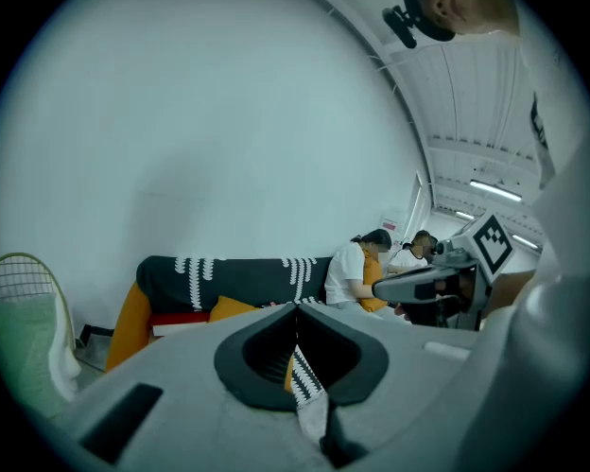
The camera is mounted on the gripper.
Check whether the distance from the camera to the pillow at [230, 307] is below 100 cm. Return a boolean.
true
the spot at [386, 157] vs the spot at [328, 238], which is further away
the spot at [386, 157]
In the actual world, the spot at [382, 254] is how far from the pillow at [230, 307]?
108.7 cm
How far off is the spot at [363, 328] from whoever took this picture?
6.6 cm
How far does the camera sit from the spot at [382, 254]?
101.3 cm
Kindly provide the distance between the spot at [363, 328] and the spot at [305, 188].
89.8 cm
